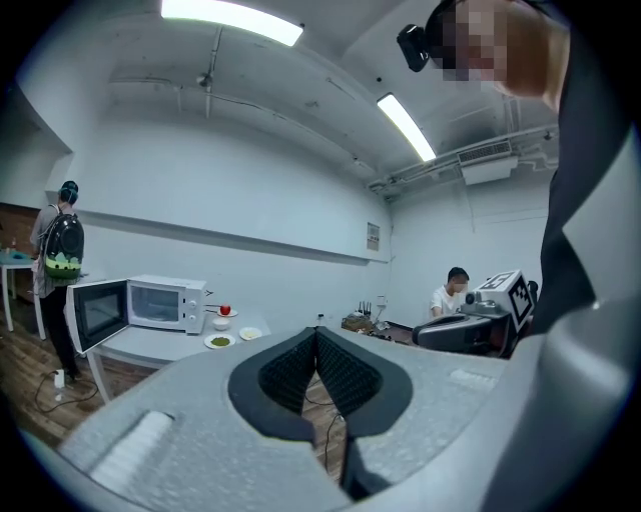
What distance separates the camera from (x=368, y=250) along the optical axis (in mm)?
2927

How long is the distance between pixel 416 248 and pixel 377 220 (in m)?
1.026

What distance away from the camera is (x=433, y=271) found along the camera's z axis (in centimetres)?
245.9

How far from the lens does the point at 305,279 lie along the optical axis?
89.92 inches

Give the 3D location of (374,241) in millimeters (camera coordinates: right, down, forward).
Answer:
(1212, -267, 3047)

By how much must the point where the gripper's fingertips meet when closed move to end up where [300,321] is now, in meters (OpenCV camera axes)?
(-0.244, 0.997, 2.120)

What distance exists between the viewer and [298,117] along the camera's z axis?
162.8cm

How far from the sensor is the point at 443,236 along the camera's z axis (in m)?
2.380

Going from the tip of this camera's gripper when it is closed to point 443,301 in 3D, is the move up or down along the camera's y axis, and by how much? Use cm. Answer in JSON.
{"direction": "down", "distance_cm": 47.9}

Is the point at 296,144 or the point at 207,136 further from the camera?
the point at 296,144

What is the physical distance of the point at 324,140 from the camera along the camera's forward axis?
1913 mm

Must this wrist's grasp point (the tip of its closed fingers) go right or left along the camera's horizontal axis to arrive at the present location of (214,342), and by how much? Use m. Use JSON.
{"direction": "left", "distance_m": 0.508}

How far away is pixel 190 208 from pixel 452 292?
120.77 inches

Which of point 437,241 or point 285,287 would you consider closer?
point 285,287

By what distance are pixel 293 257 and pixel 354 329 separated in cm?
161.5

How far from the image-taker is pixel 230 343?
0.631 metres

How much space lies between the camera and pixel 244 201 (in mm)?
1722

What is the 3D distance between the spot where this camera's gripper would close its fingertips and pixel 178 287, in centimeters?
87.4

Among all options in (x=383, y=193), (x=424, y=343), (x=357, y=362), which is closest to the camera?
(x=357, y=362)

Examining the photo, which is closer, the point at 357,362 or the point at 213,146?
the point at 357,362

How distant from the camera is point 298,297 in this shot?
2215 mm

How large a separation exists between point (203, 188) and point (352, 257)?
8.384 feet

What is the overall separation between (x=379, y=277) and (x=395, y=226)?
50.74 inches

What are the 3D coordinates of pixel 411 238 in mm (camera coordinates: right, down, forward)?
(2053, -340, 2953)

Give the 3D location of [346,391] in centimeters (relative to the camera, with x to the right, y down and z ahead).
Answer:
(1.6, 7.5, 6.5)

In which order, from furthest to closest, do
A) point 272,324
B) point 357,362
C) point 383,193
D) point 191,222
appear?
point 383,193
point 272,324
point 191,222
point 357,362

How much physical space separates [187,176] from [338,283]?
8.831 ft
